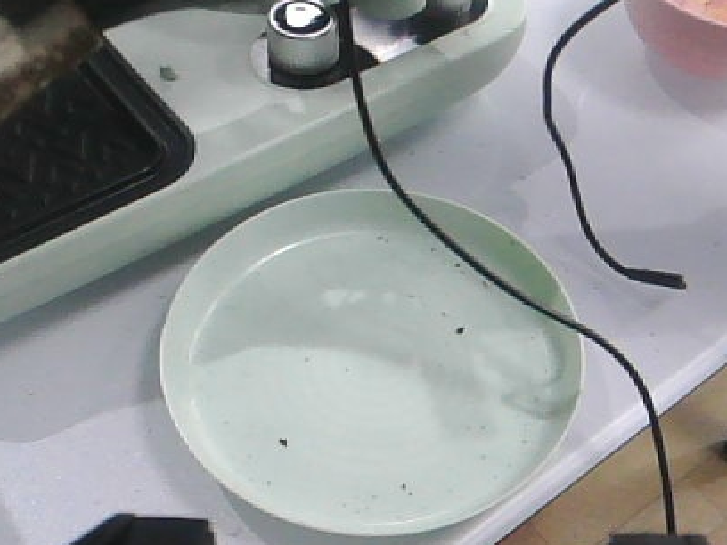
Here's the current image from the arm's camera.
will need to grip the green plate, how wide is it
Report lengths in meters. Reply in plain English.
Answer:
I'd say 0.178 m.
